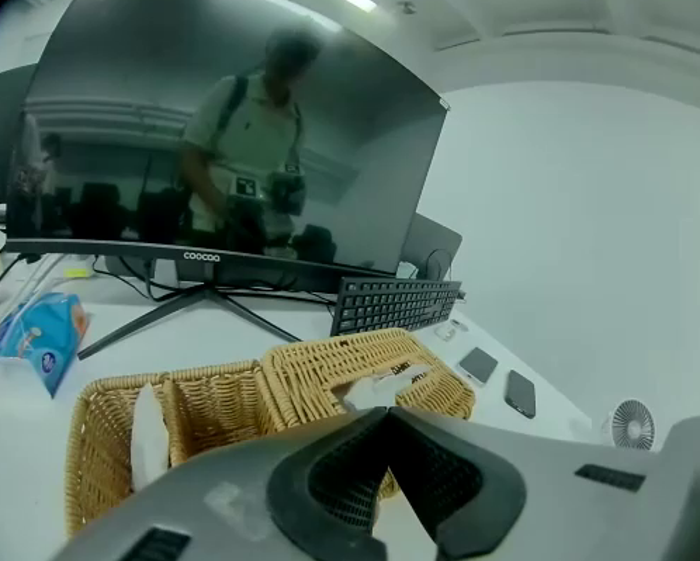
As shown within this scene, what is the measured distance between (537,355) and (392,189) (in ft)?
2.054

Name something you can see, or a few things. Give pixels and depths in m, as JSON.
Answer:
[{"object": "tissue box", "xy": [366, 362], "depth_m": 0.185}]

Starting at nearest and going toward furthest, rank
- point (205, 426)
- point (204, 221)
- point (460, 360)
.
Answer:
point (205, 426)
point (204, 221)
point (460, 360)

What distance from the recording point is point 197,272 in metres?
0.341

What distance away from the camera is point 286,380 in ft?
0.464

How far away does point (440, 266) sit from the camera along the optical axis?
1.878ft

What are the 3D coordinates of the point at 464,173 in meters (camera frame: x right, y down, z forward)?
(0.461, -0.459, 0.765)

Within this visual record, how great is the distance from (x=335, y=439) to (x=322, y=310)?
0.370m

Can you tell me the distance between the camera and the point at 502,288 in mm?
601

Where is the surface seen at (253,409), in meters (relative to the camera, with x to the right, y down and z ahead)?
(-0.089, 0.112, 0.163)

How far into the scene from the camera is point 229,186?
23.1cm

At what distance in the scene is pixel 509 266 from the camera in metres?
0.583

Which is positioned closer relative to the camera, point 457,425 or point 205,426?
point 457,425

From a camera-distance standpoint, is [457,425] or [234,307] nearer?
[457,425]

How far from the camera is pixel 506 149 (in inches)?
23.25

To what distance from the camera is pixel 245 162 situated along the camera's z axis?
0.752 feet

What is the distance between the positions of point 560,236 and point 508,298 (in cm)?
25.6

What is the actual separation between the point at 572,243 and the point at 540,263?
4.47 inches
